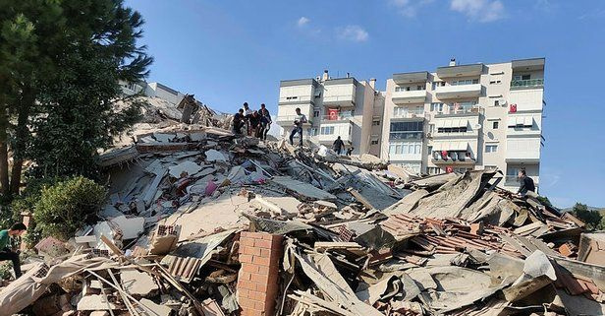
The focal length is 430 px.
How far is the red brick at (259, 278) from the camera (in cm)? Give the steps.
Opposite edges: (251, 278), (268, 279)
Actual span ≈ 19.2 cm
Apparent span = sqrt((268 - 251)^2 + (279 - 278)^2) = 17 px
Distance = focal length * actual span / apparent span = 430 * 19.2 / 17 = 485.6 cm
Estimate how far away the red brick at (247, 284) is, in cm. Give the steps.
Opposite edges: (237, 284), (256, 285)
Actual span ≈ 21.7 cm
Apparent span = sqrt((256 - 237)^2 + (285 - 284)^2) = 19 px
Distance = focal length * actual span / apparent span = 430 * 21.7 / 19 = 491.1 cm
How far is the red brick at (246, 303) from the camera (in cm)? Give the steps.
Opposite edges: (237, 302), (255, 302)
Actual span ≈ 19.9 cm
Apparent span = 255 - 237 = 18 px
Distance = focal length * actual span / apparent span = 430 * 19.9 / 18 = 475.4 cm
